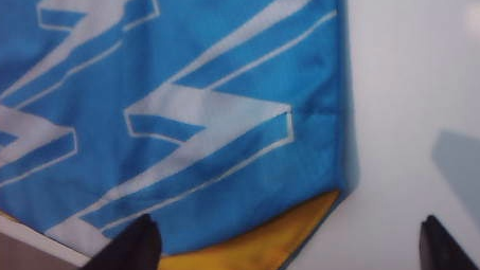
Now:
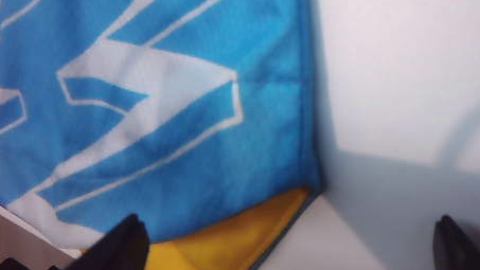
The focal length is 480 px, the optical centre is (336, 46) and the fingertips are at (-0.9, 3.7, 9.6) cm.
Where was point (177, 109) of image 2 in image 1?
[234, 136]
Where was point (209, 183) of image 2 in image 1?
[260, 191]
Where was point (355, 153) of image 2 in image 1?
[373, 167]
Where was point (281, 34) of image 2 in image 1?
[325, 79]
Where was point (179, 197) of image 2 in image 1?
[229, 206]
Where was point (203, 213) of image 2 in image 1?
[255, 215]
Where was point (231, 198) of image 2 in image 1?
[279, 200]
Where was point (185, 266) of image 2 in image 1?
[223, 268]
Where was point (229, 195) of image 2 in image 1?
[278, 198]
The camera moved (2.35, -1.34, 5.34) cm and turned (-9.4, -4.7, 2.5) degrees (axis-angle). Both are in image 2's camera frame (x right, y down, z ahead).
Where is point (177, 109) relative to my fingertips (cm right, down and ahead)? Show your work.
Match in image 1: (234, 136)
Lens distortion: small
Corrected for the turn = (234, 136) rotated by (9.4, 4.7, -2.5) degrees = (278, 59)
Disparity in x = 278 − 177 = 101 px
Pixels from centre = 278 − 336 = -58 px
Depth = (focal length × move right − pixels from centre × move ahead) ÷ disparity = (480 × 2.35 − (-58) × 5.34) ÷ 101 = (1128 − (-309.72)) ÷ 101 = 1437.72 ÷ 101 = 14.2 cm
Right of the camera = (x − centre x) × depth ÷ focal length = (177 − 336) × 14.2 ÷ 480 = -4.7 cm
Down from the camera = (y − centre y) × depth ÷ focal length = (109 − 46) × 14.2 ÷ 480 = 1.9 cm
Offset = (right, down, depth) − fingertips = (-4.7, 1.9, 14.2) − (-0.9, 3.7, 9.6) = (-3.8, -1.8, 4.6) cm
Between the fingers? no
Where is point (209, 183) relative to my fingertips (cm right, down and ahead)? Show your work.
Match in image 1: (260, 191)
Lens distortion: small
Corrected for the turn = (260, 191) rotated by (9.4, 4.7, -2.5) degrees = (306, 110)
Disparity in x = 306 − 209 = 97 px
Pixels from centre = 306 − 336 = -30 px
Depth = (focal length × move right − pixels from centre × move ahead) ÷ disparity = (480 × 2.35 − (-30) × 5.34) ÷ 97 = (1128 − (-160.2)) ÷ 97 = 1288.2 ÷ 97 = 13.3 cm
Right of the camera = (x − centre x) × depth ÷ focal length = (209 − 336) × 13.3 ÷ 480 = -3.5 cm
Down from the camera = (y − centre y) × depth ÷ focal length = (183 − 46) × 13.3 ÷ 480 = 3.8 cm
Offset = (right, down, depth) − fingertips = (-3.5, 3.8, 13.3) − (-0.9, 3.7, 9.6) = (-2.6, 0.1, 3.7) cm
Between the fingers? no
